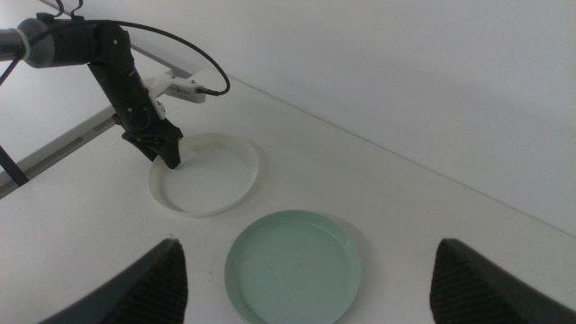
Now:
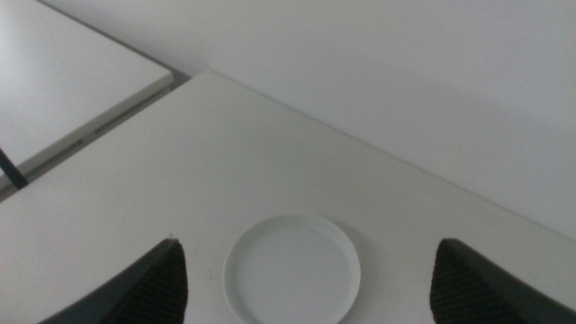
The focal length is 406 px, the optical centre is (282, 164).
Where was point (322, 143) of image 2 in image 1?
[322, 140]
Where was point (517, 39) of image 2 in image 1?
[518, 35]
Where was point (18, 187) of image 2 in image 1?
[18, 184]
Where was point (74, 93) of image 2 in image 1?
[74, 90]
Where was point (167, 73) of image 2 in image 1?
[167, 70]
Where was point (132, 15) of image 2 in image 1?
[132, 12]
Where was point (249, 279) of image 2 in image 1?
[250, 275]
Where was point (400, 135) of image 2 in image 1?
[400, 132]
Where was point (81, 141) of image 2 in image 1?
[81, 138]
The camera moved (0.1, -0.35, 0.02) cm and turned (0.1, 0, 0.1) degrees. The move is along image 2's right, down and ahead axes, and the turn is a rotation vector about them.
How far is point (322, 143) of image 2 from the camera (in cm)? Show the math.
In image 1: (322, 140)
Lens distortion: small
Corrected for the turn = (322, 140) rotated by (-0.1, 0, -0.1) degrees = (322, 141)
Shift in y = 141 - 143 = -2 px, too small to triangulate
Estimated depth ≈ 77.5 cm
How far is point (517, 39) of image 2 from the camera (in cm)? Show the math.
In image 1: (518, 35)
Lens distortion: small
Corrected for the turn = (518, 35) rotated by (-0.1, 0, -0.1) degrees = (518, 35)
Shift in y = 35 - 39 = -4 px, too small to triangulate
Estimated depth ≈ 48.5 cm
